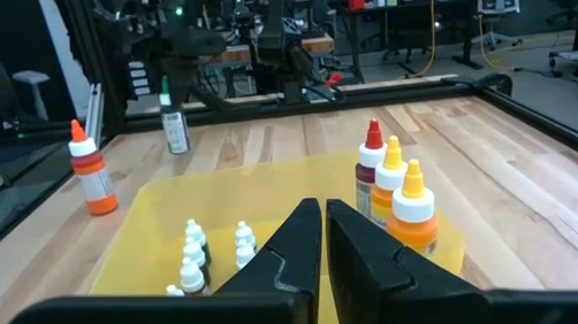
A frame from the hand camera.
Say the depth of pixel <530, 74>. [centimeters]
392.5 centimeters

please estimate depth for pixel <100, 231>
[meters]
0.436 meters

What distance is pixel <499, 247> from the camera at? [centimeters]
33.7 centimeters

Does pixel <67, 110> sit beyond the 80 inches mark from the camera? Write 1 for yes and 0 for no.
1

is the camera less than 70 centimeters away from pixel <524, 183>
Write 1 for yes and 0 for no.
1

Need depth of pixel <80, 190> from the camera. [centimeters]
54.4 centimeters

